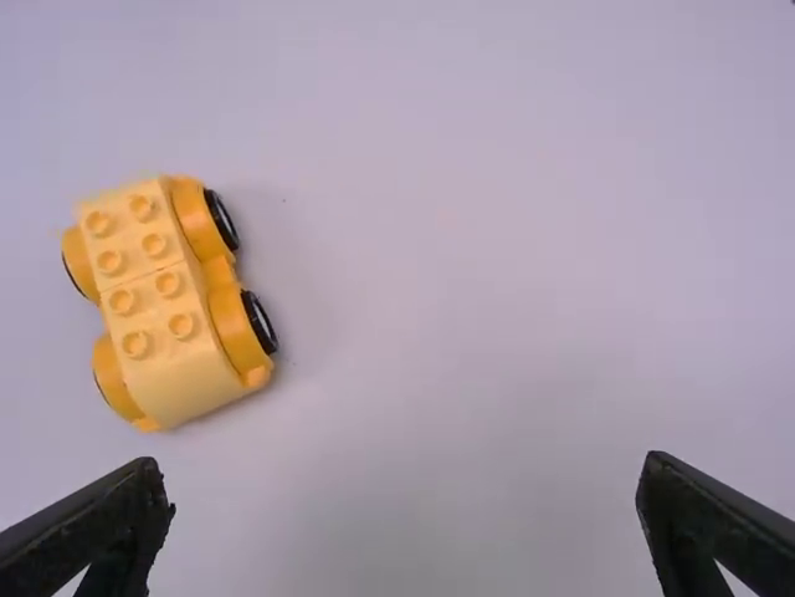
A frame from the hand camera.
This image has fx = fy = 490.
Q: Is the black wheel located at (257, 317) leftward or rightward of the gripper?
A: left
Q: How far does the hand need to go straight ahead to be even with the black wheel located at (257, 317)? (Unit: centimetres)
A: 8.5
